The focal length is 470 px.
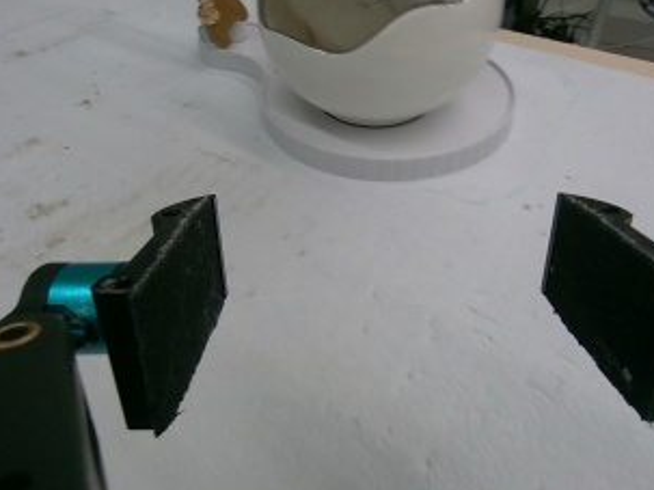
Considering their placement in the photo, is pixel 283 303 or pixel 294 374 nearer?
pixel 294 374

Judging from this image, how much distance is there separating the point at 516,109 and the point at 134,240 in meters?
0.252

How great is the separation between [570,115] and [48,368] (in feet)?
1.078

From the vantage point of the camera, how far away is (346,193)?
0.261 metres

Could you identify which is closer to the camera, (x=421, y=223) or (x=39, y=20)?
(x=421, y=223)

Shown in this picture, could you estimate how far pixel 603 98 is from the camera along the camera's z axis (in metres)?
0.316

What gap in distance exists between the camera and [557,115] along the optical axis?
305mm

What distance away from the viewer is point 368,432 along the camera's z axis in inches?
6.63

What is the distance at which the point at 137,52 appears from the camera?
1.312 feet

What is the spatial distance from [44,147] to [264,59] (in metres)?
0.161

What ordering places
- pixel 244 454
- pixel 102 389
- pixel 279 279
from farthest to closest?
1. pixel 279 279
2. pixel 102 389
3. pixel 244 454

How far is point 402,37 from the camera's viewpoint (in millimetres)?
215

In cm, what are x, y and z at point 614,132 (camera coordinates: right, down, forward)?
(18.1, -7.1, 28.8)

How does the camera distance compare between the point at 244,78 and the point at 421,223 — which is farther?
the point at 244,78

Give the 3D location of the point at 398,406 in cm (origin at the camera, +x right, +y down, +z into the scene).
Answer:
(2.7, 6.1, 17.5)

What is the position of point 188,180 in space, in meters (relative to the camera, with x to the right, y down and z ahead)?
(-0.080, -0.037, 0.276)

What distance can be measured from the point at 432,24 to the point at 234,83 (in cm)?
18.4

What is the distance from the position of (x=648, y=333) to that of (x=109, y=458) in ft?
0.560

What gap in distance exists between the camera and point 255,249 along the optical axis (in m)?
0.235

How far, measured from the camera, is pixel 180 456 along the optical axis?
0.167 meters

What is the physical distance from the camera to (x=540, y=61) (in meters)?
0.358

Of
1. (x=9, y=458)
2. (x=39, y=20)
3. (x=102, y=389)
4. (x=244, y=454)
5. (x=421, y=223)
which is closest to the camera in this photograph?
(x=9, y=458)

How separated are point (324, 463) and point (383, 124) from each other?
0.609 feet
